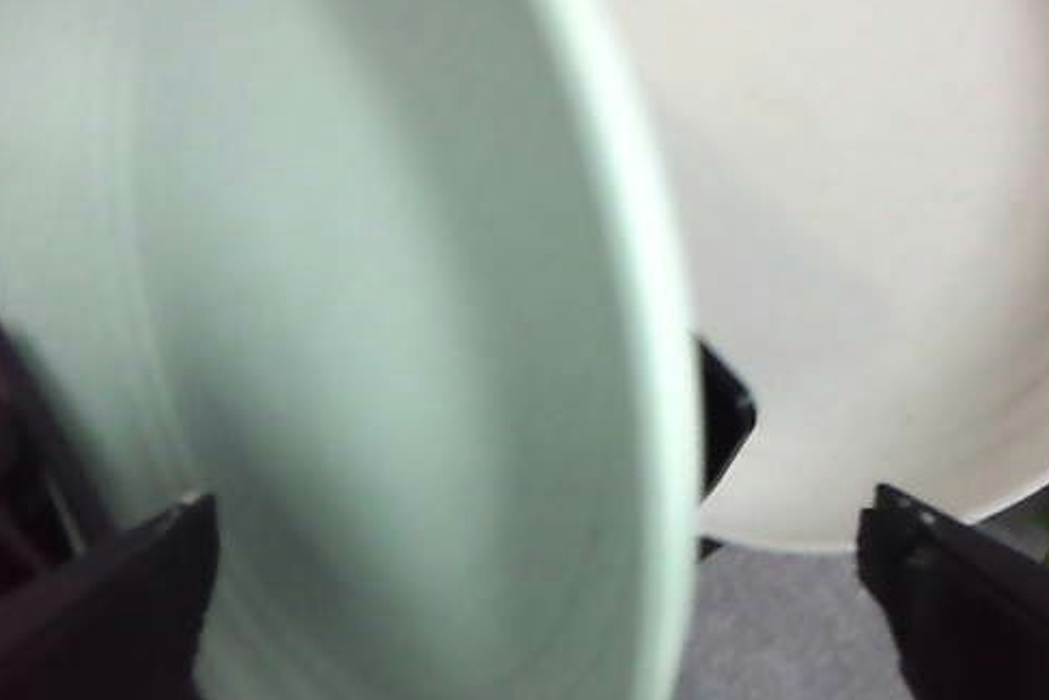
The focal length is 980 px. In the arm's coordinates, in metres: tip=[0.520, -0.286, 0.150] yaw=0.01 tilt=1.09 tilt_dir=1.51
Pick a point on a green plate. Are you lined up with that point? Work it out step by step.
Green plate: at (315, 347)
Spot straight below the gripper: (543, 521)
Offset right in the image ~ -0.037 m
Offset up in the image ~ 0.036 m
Image right, in the arm's axes = (cos(yaw), sin(yaw)) = (cos(0.01), sin(0.01)) = (1.000, 0.010)
Image up, in the arm's axes = (-sin(yaw), cos(yaw)) = (-0.010, 1.000)
Move = offset right * image right + offset up * image up = -0.037 * (1.000, 0.010) + 0.036 * (-0.010, 1.000) = (-0.037, 0.036) m
New position = tip + move = (0.520, -0.286) + (-0.037, 0.036) = (0.483, -0.250) m
Length of the move = sqrt((-0.037)**2 + 0.036**2) = 0.052 m
Lined up (within 0.02 m)? 0.052 >= 0.02, so no
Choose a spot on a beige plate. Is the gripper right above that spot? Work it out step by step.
Beige plate: at (916, 130)
Spot straight below the gripper: (543, 521)
Offset right in the image ~ 0.083 m
Offset up in the image ~ 0.105 m
Image right, in the arm's axes = (cos(yaw), sin(yaw)) = (cos(0.01), sin(0.01)) = (1.000, 0.010)
Image up, in the arm's axes = (-sin(yaw), cos(yaw)) = (-0.010, 1.000)
Move = offset right * image right + offset up * image up = 0.083 * (1.000, 0.010) + 0.105 * (-0.010, 1.000) = (0.082, 0.106) m
New position = tip + move = (0.520, -0.286) + (0.082, 0.106) = (0.602, -0.180) m
Length of the move = sqrt(0.082**2 + 0.106**2) = 0.134 m
Lined up (within 0.02 m)? 0.134 >= 0.02, so no
